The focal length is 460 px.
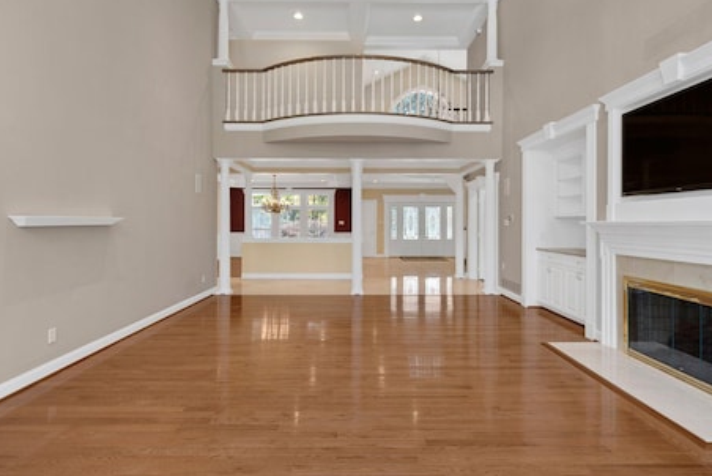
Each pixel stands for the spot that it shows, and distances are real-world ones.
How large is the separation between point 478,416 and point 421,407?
0.35 meters

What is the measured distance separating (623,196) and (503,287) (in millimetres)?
3541

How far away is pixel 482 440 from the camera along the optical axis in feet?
8.08

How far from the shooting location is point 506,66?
23.7 feet

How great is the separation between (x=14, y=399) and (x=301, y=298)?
4.48 m

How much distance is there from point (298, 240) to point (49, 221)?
263 inches

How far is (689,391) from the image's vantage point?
308cm

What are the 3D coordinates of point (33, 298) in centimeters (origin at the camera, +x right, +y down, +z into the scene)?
(-227, 42, 328)

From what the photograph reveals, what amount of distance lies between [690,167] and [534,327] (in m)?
2.50

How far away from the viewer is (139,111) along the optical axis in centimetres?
484

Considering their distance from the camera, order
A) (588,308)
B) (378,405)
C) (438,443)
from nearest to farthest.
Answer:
(438,443)
(378,405)
(588,308)

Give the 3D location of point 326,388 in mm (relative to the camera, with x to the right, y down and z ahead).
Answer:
(-201, 1045, 3249)

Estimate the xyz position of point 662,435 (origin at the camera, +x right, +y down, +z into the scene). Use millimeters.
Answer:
(1658, 1067, 2515)

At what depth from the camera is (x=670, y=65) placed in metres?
3.23

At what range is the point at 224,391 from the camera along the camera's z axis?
126 inches

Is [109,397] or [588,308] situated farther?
[588,308]

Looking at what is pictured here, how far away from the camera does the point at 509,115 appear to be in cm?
711

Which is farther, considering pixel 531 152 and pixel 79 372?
pixel 531 152

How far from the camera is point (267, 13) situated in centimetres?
863

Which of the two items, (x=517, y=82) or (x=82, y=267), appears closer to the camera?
(x=82, y=267)

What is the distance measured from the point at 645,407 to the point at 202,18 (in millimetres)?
7142

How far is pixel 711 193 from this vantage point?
3015 millimetres

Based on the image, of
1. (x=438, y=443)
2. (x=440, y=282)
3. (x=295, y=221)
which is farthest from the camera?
(x=295, y=221)
